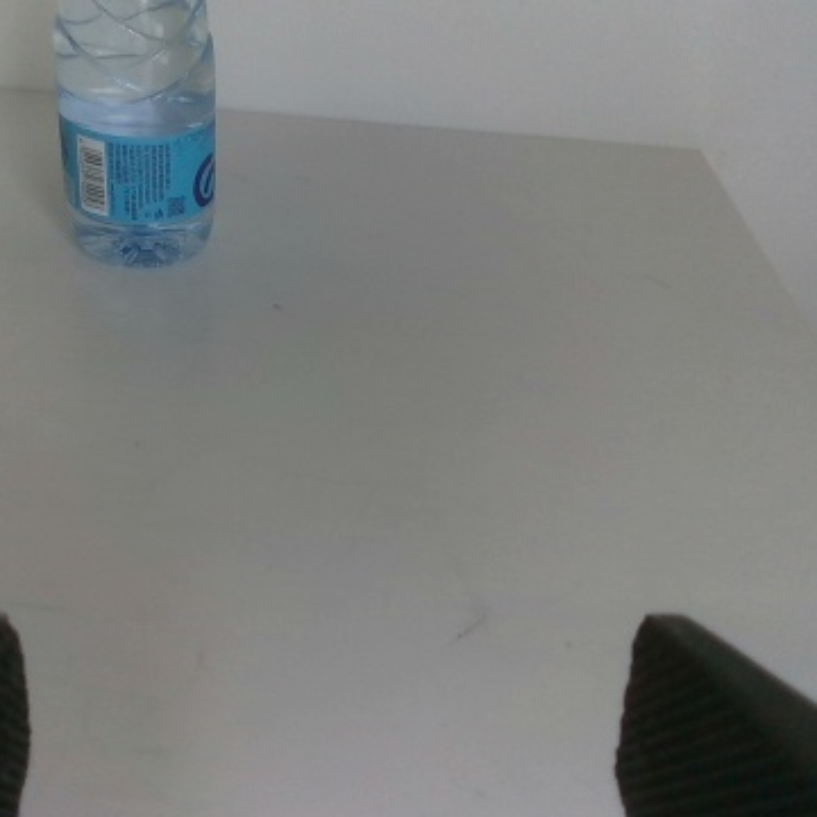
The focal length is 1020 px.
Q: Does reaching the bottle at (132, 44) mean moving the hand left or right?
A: My answer: left.
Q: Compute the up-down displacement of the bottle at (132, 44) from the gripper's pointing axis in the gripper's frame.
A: That's 69 mm up, gripper frame.
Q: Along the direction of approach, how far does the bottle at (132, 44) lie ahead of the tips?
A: Close to 326 mm.
